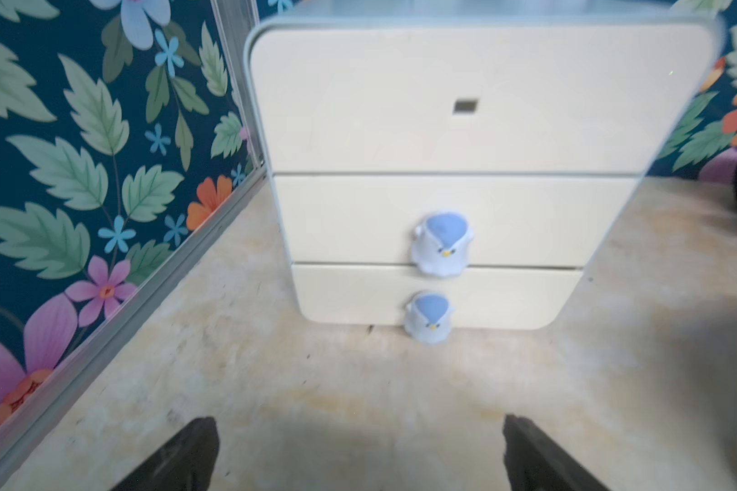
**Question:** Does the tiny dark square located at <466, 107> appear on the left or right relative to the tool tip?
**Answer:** right

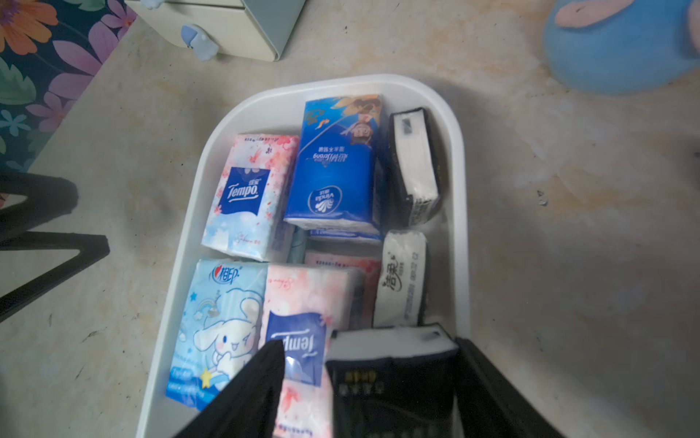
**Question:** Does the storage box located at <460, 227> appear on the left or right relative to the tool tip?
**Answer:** right

